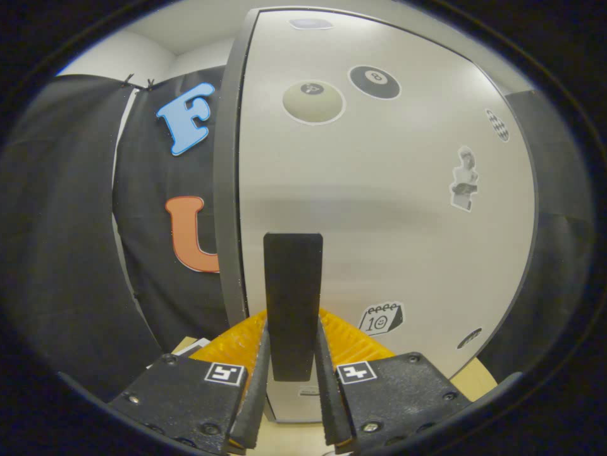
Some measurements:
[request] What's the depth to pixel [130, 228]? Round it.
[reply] ~73 cm
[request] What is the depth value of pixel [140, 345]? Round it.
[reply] ~67 cm
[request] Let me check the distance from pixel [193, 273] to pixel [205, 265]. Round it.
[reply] ~8 cm
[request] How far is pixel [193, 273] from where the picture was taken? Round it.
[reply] ~78 cm
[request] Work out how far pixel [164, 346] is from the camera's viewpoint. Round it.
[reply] ~77 cm
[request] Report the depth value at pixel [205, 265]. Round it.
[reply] ~78 cm
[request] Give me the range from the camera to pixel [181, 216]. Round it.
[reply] ~76 cm
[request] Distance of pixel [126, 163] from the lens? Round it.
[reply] ~69 cm
